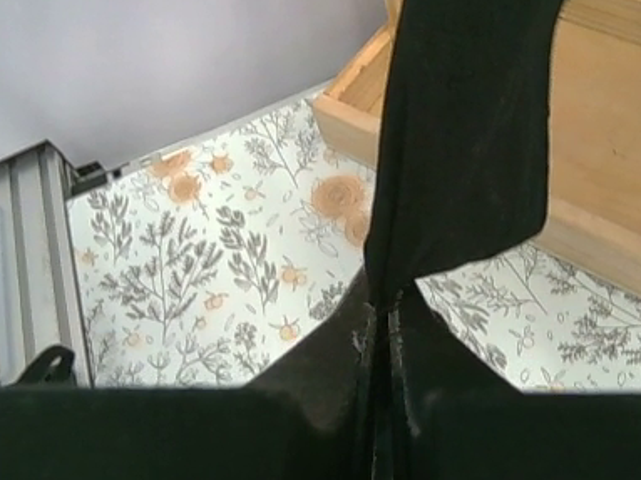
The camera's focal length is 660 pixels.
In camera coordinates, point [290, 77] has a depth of 26 inches.
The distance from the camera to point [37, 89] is 24 inches.
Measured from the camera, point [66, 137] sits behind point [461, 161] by 21 inches.
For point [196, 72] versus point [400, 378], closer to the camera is point [400, 378].
